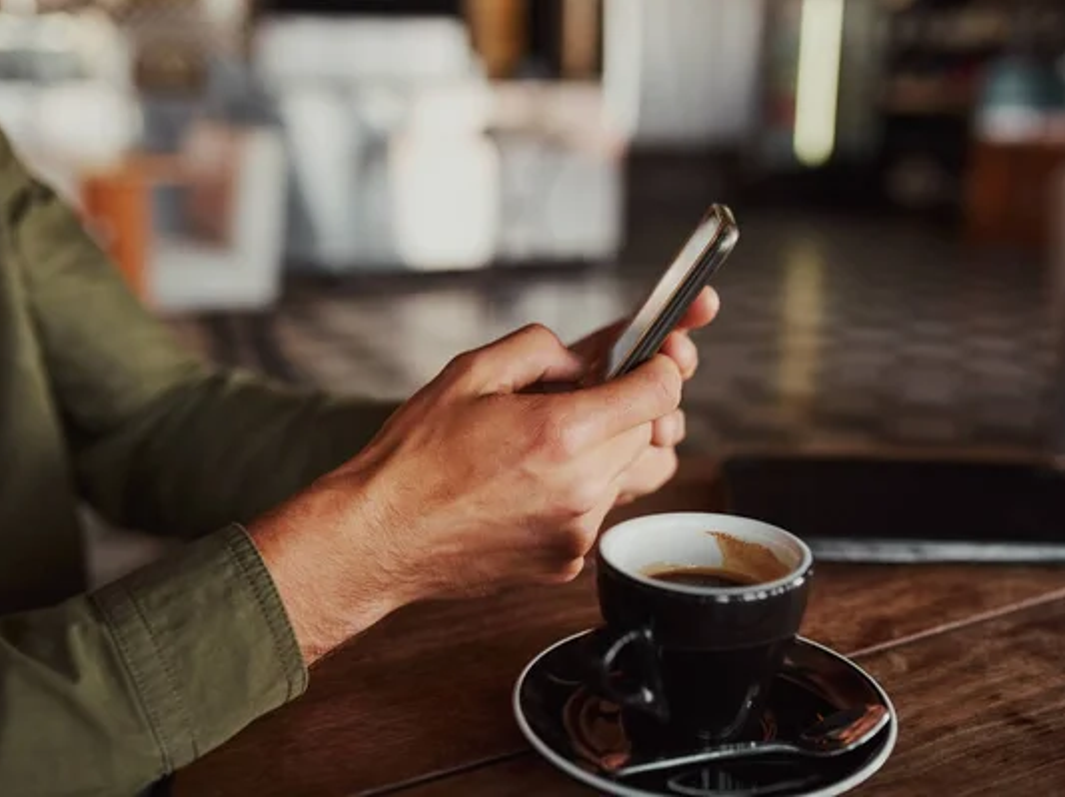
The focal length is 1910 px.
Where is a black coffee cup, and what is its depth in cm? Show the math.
Position in the image: (696, 620)
Endpoints: (646, 726), (742, 518)
Span in the image = √((742 - 646)² + (726 - 518)²) = 229 px
Physical span ≈ 8.4 cm
Distance from the camera = focal length × physical span / span in the image = 1910 × 8.4 / 229 = 70.1 cm
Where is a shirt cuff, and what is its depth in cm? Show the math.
Position in the image: (204, 644)
Endpoints: (196, 542), (212, 748)
Span in the image = √((212 - 196)² + (748 - 542)²) = 207 px
Physical span ≈ 7.8 cm
Distance from the camera = focal length × physical span / span in the image = 1910 × 7.8 / 207 = 72.0 cm
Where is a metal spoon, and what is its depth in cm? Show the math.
Position in the image: (804, 746)
Endpoints: (614, 776), (888, 722)
Span in the image = √((888 - 614)² + (776 - 722)²) = 279 px
Physical span ≈ 10.5 cm
Distance from the camera = focal length × physical span / span in the image = 1910 × 10.5 / 279 = 71.9 cm
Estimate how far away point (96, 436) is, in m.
1.044
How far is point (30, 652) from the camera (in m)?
0.713
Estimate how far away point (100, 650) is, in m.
0.712
